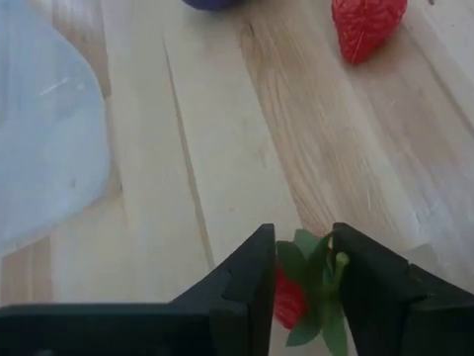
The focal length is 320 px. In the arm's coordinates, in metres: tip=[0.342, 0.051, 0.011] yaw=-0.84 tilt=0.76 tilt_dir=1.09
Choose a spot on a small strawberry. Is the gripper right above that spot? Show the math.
Small strawberry: pixel (296, 296)
Going straight down, the gripper lands at: (311, 238)
Error right in the picture ~ -0.005 m
Error up in the picture ~ -0.020 m
Picture right, in the arm's axes = (cos(yaw), sin(yaw)) = (cos(-0.84), sin(-0.84)) = (0.667, -0.745)
Picture up, in the arm's axes = (-sin(yaw), cos(yaw)) = (0.745, 0.667)
Move = error right * picture right + error up * picture up = -0.005 * (0.667, -0.745) + (-0.020) * (0.745, 0.667) = (-0.018, -0.010) m
Target = tip + move = (0.342, 0.051) + (-0.018, -0.010) = (0.324, 0.041) m
Length of the move = sqrt((-0.018)**2 + (-0.010)**2) = 0.021 m
Lined up (within 0.02 m)? 0.021 >= 0.02, so no
